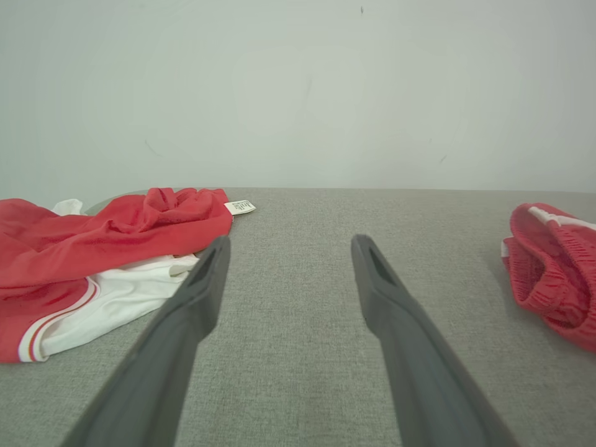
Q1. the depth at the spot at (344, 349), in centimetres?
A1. 20.7 centimetres.

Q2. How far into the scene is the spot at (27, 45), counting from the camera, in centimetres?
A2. 51.7 centimetres.

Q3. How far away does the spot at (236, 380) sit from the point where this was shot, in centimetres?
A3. 19.1 centimetres.

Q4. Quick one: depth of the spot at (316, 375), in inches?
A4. 7.6 inches.

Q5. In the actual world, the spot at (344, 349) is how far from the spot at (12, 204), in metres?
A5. 0.381 metres.

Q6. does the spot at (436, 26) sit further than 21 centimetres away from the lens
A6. Yes.

